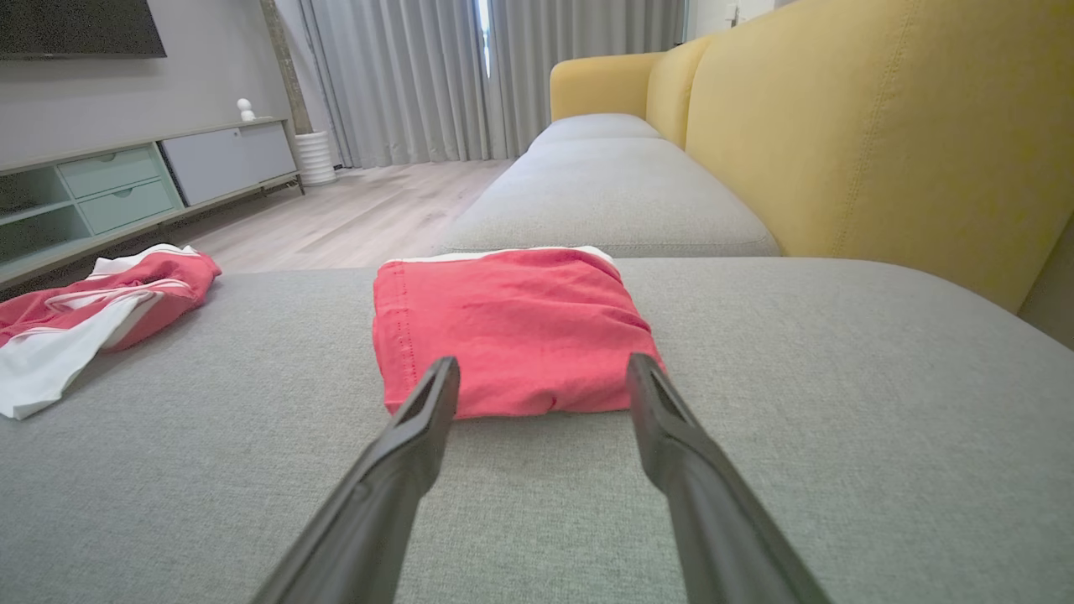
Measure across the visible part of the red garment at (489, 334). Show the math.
Actual size ≈ 16.6 cm
Edge pixels: (373, 340), (648, 326)
Size in pixels = √((648 − 373)² + (340 − 326)²) = 275 px
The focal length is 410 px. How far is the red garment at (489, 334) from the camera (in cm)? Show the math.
Depth = focal length × actual size ÷ size in pixels = 410 × 16.6 ÷ 275 = 24.7 cm
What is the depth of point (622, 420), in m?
0.23
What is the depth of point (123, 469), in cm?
23.3
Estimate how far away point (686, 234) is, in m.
0.62
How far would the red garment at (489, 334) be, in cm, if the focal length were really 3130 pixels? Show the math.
Depth = focal length × actual size ÷ size in pixels = 3130 × 16.6 ÷ 275 = 188.9 cm
